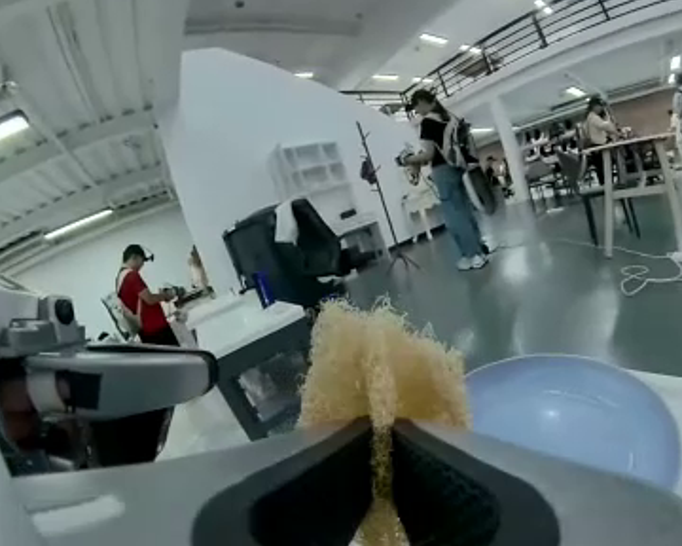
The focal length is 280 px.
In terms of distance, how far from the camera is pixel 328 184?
365.3 cm

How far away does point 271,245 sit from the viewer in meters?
2.23

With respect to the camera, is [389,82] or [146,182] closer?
[146,182]

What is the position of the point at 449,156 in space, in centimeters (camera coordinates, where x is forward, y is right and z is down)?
(204.1, 83.2, -92.2)

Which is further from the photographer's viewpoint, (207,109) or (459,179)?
(207,109)

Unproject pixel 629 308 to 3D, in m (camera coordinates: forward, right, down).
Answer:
(0.914, 1.310, 0.156)

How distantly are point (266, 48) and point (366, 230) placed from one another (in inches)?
245.43

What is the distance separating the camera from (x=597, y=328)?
93.0cm

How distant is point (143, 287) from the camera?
220.9 centimetres

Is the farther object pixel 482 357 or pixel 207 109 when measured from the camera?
pixel 207 109

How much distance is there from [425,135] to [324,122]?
2.10m

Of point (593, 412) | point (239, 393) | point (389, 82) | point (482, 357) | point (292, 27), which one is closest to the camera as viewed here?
point (593, 412)

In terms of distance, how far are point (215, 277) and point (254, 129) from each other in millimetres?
1744

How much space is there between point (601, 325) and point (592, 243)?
1.19m

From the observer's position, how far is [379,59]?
21.310 ft

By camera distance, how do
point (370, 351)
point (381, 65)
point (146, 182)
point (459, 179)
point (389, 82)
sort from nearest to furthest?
point (370, 351) → point (459, 179) → point (146, 182) → point (381, 65) → point (389, 82)

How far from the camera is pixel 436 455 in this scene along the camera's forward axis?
8.0 centimetres

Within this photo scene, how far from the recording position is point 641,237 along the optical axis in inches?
54.52

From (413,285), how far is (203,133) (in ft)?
8.33

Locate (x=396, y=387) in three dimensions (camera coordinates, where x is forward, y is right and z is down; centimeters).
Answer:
(10.6, 2.1, 4.5)

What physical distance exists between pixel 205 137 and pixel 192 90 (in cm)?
54.5

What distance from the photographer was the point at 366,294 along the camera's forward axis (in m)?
2.66

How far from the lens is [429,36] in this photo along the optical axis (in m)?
5.94
